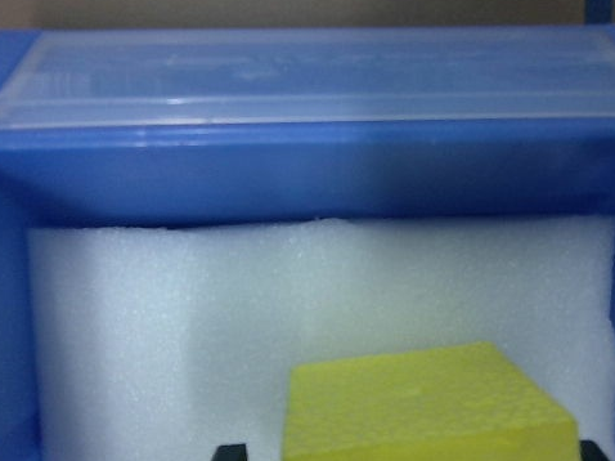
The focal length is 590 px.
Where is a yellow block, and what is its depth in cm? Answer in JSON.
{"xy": [431, 453], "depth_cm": 12.0}
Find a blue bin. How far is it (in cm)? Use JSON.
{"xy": [167, 129], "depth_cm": 12.9}
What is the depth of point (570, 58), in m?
0.147
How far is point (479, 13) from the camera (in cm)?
20.2
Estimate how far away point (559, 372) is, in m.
0.174
